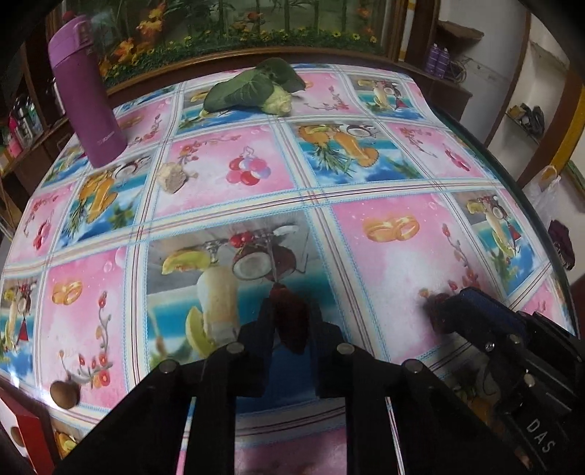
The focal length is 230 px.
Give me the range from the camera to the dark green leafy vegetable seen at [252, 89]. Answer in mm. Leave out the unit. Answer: 233
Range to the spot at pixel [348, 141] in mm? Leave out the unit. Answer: 229
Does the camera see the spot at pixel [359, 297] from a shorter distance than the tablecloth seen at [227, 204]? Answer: yes
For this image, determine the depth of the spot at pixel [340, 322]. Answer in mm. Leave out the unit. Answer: 125
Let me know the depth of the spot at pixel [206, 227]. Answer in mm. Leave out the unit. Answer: 158
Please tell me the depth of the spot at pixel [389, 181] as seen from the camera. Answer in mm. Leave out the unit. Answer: 194
